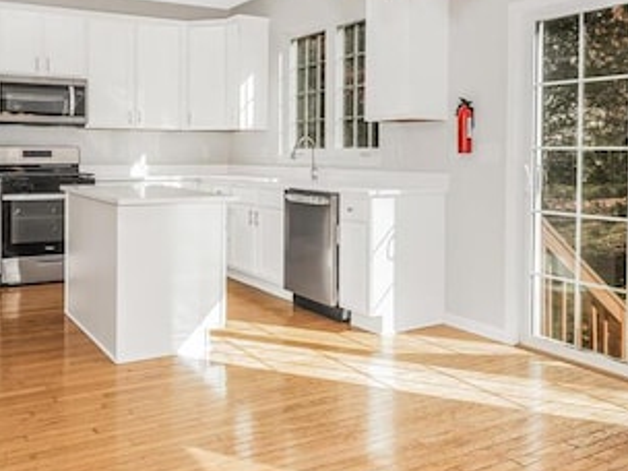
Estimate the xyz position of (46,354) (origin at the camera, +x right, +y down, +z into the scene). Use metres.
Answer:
(-1.54, 0.67, 3.92)

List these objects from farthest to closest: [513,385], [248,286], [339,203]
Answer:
[248,286] > [339,203] > [513,385]

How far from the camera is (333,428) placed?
3030mm

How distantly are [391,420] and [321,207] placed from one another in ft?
6.31

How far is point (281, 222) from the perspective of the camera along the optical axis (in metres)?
5.28

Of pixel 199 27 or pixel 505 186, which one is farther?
pixel 199 27

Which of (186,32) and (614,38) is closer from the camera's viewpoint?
(614,38)

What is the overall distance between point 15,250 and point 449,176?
11.8 ft

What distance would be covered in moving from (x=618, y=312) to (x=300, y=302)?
86.3 inches

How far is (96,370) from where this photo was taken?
3661 millimetres

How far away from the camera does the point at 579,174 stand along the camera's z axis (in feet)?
13.0

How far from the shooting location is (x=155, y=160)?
23.1 ft

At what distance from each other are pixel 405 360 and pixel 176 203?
1.56 meters

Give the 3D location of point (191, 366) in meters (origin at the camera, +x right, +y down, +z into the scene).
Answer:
(-0.68, 0.70, 3.78)

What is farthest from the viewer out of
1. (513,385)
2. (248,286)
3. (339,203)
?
(248,286)

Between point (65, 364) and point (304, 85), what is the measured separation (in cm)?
360

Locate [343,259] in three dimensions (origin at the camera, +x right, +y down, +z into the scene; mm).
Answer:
(188, 146, 4666)

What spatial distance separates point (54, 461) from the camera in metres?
2.63

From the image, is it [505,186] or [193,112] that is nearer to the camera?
[505,186]

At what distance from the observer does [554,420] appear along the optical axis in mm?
3218

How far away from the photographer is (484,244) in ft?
14.5

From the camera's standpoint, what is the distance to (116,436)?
2861 millimetres

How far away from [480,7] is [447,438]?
269 centimetres
